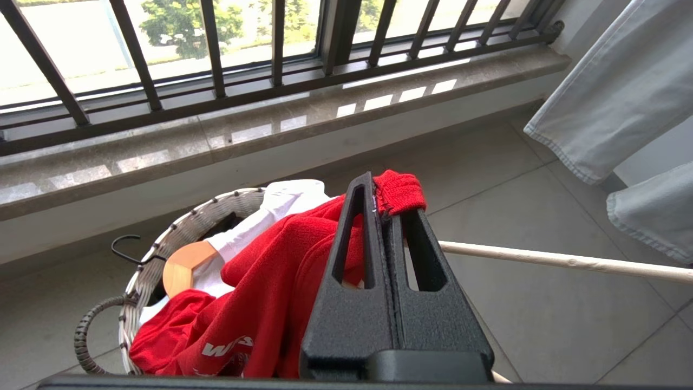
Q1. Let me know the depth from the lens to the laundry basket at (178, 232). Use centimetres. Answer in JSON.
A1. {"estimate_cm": 60.6}

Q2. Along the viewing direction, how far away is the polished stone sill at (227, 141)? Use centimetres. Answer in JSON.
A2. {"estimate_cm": 77.6}

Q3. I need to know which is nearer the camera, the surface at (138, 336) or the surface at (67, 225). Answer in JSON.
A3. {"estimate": "surface at (138, 336)"}

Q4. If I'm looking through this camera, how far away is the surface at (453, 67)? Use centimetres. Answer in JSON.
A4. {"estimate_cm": 107.0}

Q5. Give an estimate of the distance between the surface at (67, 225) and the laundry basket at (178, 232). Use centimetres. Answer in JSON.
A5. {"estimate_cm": 32.6}

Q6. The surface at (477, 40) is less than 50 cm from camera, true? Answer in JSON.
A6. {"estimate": false}

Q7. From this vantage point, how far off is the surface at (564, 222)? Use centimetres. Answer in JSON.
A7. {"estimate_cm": 119.5}

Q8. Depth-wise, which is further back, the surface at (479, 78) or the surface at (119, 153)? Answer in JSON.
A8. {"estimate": "surface at (479, 78)"}

